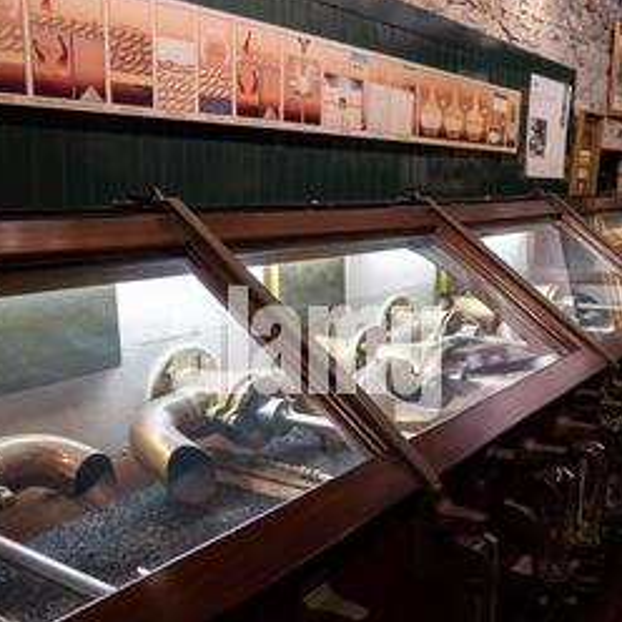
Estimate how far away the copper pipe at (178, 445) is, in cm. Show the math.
Edges: (188, 386), (188, 503)
Physical span ≈ 23.7 cm
Apparent span = 503 − 386 = 117 px
Focal length ≈ 780 px
Distance from the camera = focal length × physical span ÷ apparent span = 780 × 23.7 ÷ 117 = 158.0 cm
